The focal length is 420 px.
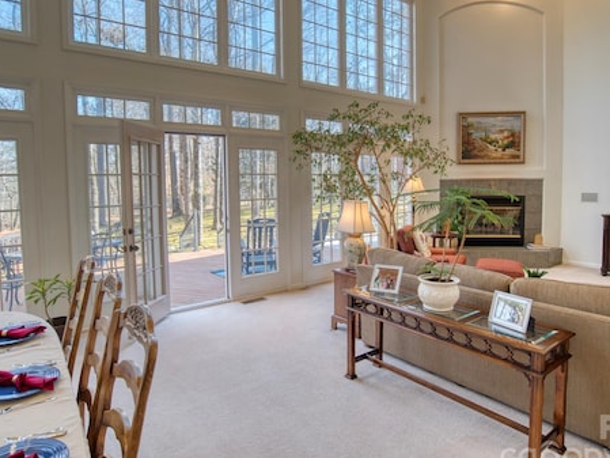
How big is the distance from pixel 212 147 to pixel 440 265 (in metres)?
7.60

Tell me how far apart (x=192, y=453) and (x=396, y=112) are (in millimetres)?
6333

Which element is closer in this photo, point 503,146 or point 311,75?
point 311,75

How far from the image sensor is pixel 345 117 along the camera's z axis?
5.90m

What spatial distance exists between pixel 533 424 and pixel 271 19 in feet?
17.4

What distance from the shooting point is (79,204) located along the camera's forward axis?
4191 mm

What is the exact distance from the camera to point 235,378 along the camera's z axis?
329 cm

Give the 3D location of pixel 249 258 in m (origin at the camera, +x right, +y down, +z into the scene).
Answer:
(-0.73, 0.38, 5.54)

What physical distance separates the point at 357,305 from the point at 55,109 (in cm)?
338

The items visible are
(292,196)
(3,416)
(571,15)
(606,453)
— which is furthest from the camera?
(571,15)

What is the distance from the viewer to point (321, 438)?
2.54m

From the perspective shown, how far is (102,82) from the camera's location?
4.24m

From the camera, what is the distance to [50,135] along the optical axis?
399 cm

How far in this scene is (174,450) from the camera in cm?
244

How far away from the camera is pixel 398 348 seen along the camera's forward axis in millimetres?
3452

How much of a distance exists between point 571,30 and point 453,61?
1926 mm

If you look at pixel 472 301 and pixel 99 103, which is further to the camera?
pixel 99 103

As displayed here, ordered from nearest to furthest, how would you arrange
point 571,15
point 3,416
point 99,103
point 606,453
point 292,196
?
1. point 3,416
2. point 606,453
3. point 99,103
4. point 292,196
5. point 571,15

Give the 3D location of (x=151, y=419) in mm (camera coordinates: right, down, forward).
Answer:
(-973, 1199, 2751)

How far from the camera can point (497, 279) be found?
9.22 ft

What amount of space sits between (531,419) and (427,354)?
105 cm

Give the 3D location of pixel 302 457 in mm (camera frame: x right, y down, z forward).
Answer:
(-15, 1236, 2375)

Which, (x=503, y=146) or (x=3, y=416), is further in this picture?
(x=503, y=146)
